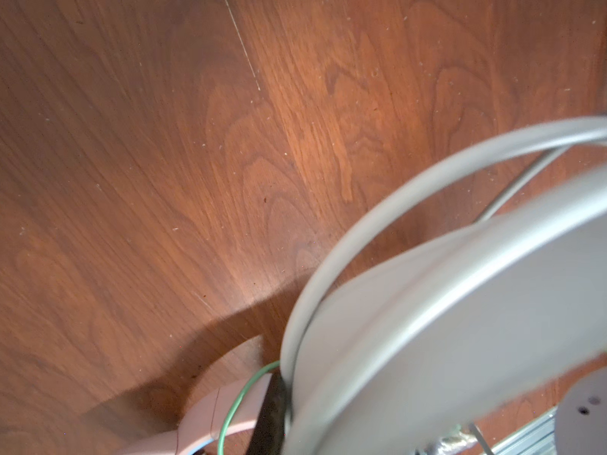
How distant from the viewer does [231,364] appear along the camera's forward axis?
18.6 cm

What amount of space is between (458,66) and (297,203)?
13.4 cm

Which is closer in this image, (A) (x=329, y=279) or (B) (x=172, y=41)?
(A) (x=329, y=279)

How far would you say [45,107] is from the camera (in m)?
0.119

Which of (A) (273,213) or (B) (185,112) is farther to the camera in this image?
(A) (273,213)

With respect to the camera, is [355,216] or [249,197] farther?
[355,216]

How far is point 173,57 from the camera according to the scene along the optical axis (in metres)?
0.129

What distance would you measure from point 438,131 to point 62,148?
0.730ft

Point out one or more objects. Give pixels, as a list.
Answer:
- pink band (206, 417)
- greenish cable (230, 414)
- white band (447, 315)

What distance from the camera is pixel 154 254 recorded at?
15.0cm

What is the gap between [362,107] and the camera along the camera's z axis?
0.163 meters

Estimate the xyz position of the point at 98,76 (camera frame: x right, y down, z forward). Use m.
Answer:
(-0.100, -0.069, 0.122)

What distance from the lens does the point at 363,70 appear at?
0.157 m

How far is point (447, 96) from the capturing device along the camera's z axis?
0.581ft

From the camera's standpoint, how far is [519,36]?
18.1 cm

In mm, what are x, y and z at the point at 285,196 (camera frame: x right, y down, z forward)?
(-12, -18, 164)

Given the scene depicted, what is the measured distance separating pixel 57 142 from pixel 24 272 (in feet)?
0.230

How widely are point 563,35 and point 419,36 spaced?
11.5 cm
